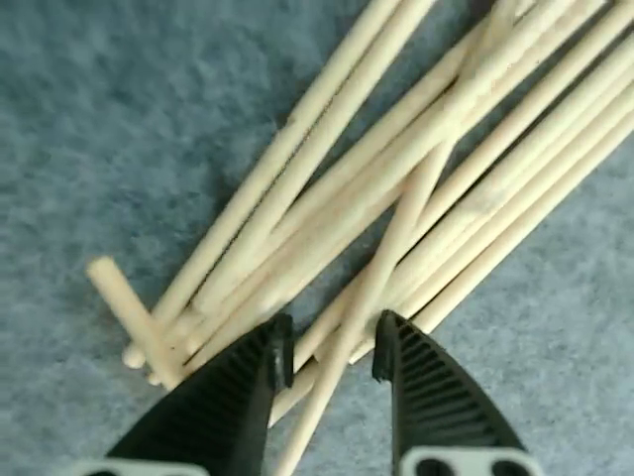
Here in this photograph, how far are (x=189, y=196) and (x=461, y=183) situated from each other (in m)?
0.064

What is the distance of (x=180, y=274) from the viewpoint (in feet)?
0.336

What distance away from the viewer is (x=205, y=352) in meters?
0.110

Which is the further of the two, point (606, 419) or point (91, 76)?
point (606, 419)

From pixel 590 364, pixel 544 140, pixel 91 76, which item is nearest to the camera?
pixel 91 76

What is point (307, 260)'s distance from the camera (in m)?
0.104

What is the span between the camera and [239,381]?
9.4 cm

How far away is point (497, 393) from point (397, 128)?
0.094 m

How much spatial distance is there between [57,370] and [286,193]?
6.8cm

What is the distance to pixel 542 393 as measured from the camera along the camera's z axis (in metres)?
0.147

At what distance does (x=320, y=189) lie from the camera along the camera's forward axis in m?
0.102

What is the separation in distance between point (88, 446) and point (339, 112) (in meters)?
0.104

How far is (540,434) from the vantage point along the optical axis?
0.508 ft

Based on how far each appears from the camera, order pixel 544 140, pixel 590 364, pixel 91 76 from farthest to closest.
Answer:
pixel 590 364
pixel 544 140
pixel 91 76

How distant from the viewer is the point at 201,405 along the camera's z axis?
8.8 cm

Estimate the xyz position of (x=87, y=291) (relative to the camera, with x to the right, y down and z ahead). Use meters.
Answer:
(-0.053, 0.012, 0.099)

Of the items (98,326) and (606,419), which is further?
(606,419)

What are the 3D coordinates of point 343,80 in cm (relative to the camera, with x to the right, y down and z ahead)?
(0.3, -3.3, 9.4)

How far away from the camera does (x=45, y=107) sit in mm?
85

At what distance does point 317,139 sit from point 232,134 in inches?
0.71

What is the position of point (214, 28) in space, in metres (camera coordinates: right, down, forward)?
(-0.022, -0.041, 0.087)

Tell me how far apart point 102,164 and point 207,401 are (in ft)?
0.170

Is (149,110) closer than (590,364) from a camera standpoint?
Yes
